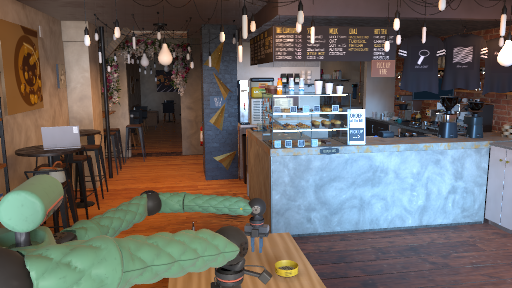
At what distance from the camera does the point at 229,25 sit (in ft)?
22.458

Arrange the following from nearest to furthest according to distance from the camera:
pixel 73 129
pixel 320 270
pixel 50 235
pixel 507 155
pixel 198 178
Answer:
pixel 50 235 < pixel 320 270 < pixel 73 129 < pixel 507 155 < pixel 198 178

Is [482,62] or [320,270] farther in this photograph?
[482,62]

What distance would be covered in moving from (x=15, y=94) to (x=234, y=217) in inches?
111.32

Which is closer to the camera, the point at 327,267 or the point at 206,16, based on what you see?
the point at 327,267

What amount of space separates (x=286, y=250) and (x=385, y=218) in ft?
9.551

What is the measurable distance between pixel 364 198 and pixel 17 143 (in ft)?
12.589

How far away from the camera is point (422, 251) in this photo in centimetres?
422.8

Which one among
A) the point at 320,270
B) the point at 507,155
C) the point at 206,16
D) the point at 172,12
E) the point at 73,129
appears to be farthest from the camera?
the point at 206,16

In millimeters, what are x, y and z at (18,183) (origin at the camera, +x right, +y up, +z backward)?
(-2545, -423, -4479)

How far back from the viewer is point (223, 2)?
4803 mm

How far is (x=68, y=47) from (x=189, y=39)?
3277mm

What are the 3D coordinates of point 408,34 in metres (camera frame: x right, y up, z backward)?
(2.343, 1.683, -6.424)

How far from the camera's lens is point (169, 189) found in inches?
260.73

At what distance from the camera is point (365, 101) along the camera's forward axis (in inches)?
326.90

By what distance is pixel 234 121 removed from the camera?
7.107 meters

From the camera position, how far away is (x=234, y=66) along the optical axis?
22.835 ft

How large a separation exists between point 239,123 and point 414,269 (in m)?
3.928

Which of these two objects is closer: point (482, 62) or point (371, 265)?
point (371, 265)

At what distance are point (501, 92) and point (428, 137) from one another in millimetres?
928

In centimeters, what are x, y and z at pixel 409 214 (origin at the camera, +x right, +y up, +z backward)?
(177.3, -81.4, -483.0)

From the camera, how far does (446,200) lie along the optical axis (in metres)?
4.882

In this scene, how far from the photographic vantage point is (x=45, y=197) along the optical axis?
1127 millimetres
